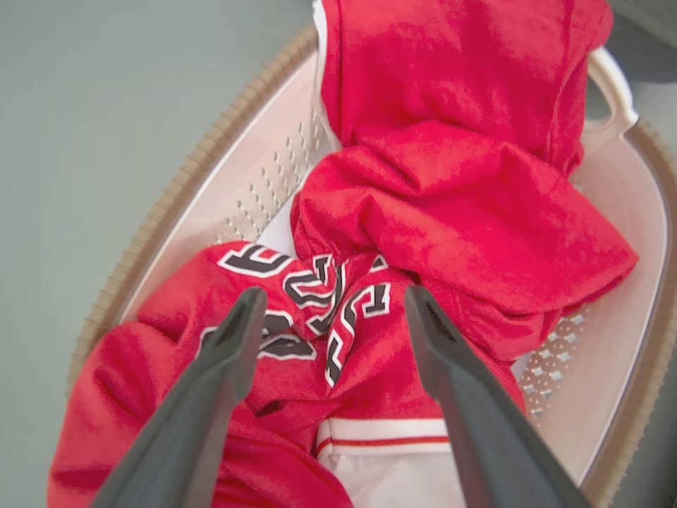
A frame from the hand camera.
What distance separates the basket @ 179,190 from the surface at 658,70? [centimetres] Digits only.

39.3

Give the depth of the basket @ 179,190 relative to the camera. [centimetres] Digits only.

15.8

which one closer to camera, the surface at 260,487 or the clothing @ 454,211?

surface at 260,487

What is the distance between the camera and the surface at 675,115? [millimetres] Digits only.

381

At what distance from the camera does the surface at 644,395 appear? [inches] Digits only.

6.0

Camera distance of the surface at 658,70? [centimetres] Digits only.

29.1

